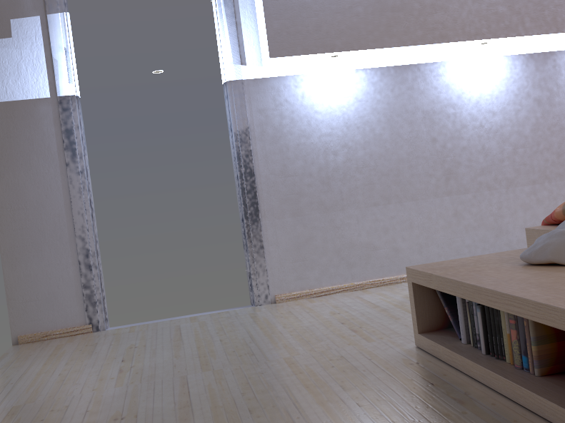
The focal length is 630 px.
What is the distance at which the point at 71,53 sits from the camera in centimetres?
349

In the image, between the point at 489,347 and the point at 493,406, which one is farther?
the point at 489,347

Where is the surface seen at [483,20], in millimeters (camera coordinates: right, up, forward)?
(1178, 1119, 3673)

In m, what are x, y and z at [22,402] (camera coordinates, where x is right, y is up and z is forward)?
(-0.95, -0.70, 2.34)

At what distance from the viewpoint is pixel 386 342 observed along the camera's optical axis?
254cm

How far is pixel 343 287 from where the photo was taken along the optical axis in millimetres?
3747

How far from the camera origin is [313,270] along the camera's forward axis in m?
3.73

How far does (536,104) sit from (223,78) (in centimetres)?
198

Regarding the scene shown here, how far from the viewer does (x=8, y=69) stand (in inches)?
134

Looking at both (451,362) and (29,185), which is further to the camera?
(29,185)

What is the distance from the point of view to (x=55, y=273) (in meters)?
3.46

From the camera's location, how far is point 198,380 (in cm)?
234

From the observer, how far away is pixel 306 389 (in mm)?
2081

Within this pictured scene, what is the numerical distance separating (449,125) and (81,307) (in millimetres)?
2410

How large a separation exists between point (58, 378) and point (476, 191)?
261 centimetres

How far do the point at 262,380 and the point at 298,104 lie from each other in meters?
1.91

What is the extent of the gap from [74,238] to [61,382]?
110cm

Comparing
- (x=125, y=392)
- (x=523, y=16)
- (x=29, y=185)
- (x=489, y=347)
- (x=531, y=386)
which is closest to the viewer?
(x=531, y=386)

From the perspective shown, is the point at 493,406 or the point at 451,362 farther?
the point at 451,362

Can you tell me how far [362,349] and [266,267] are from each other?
1278mm

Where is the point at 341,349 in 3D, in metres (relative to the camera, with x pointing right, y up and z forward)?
(0.23, -0.54, 2.50)

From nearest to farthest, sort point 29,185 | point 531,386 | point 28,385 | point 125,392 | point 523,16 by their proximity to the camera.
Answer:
1. point 531,386
2. point 125,392
3. point 28,385
4. point 29,185
5. point 523,16

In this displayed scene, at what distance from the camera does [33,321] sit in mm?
3446
